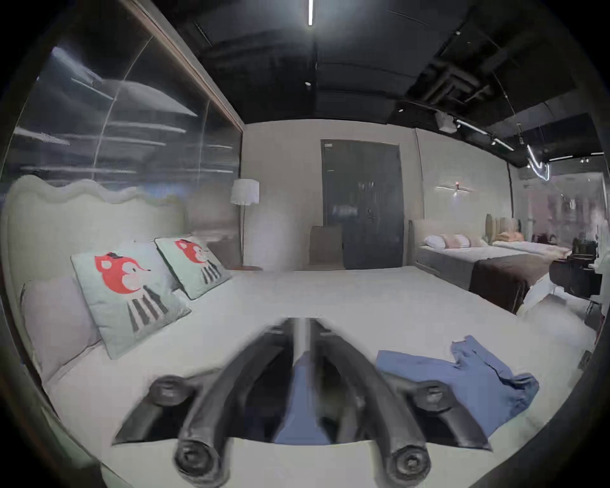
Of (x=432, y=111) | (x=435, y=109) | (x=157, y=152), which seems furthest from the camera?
(x=432, y=111)

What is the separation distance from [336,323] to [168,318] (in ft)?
2.08

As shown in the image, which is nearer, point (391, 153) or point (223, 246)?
point (223, 246)

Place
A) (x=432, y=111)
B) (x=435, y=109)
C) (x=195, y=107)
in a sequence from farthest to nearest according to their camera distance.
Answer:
(x=432, y=111), (x=435, y=109), (x=195, y=107)

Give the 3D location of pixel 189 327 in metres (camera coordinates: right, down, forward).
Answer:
(-0.428, 0.309, 0.534)

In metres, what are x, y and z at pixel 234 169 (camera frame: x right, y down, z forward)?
(-1.134, -1.187, 2.612)

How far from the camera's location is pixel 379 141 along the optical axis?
2.73m

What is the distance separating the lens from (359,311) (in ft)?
2.26

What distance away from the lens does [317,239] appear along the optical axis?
6.814ft

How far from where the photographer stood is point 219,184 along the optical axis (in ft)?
7.04

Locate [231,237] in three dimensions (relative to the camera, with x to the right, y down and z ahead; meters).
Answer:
(-1.087, -0.090, 2.523)

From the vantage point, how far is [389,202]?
285.3 cm

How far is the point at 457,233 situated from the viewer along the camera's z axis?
2582 millimetres

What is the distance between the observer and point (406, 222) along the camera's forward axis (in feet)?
9.45

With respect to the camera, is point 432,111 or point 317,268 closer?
point 317,268

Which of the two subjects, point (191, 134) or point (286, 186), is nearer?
point (191, 134)

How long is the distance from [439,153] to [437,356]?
3927 millimetres

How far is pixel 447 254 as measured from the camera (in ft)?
6.23

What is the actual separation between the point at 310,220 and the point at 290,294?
81.95 inches

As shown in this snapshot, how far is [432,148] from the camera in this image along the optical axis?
105.59 inches

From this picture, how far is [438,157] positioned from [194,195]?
4131 millimetres

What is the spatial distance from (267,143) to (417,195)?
2.82 m

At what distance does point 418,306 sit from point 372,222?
2403mm
